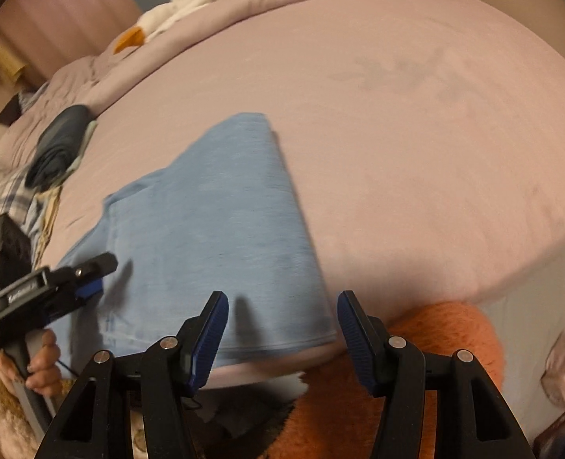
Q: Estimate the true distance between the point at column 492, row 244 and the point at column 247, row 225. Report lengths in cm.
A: 17.6
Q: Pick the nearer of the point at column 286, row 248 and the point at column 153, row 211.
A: point at column 286, row 248
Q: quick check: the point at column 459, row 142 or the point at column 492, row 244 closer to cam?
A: point at column 492, row 244
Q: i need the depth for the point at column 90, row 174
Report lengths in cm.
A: 35.6
